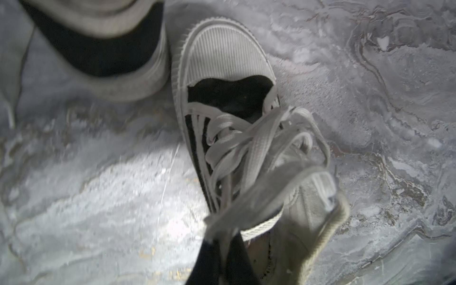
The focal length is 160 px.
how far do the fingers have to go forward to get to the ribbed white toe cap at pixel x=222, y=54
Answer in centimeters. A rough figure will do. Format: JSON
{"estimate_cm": 10}
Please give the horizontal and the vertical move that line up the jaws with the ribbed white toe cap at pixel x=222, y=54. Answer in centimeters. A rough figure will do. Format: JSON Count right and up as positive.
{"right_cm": 0, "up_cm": 8}
